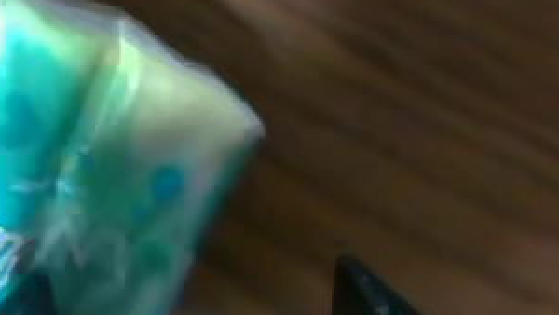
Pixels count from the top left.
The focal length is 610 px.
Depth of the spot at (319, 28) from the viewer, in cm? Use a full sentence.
From where the picture was taken, the spot at (319, 28) is about 11.4 centimetres away.

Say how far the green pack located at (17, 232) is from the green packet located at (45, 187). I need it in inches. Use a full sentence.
Measured in 3D, the distance from the green pack located at (17, 232) to the green packet located at (45, 187) is 0.3 inches.

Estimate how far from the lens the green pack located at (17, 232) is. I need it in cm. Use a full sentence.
From the viewpoint of this photo, the green pack located at (17, 232) is 7.7 centimetres away.

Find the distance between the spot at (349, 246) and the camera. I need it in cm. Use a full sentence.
From where the picture was taken, the spot at (349, 246) is about 11.9 centimetres away.

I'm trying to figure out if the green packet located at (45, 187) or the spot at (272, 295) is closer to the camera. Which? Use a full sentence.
In the comparison between the green packet located at (45, 187) and the spot at (272, 295), the closer to the camera is the green packet located at (45, 187).

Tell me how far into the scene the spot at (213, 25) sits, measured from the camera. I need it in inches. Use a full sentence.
Seen from the camera, the spot at (213, 25) lies at a depth of 4.4 inches.

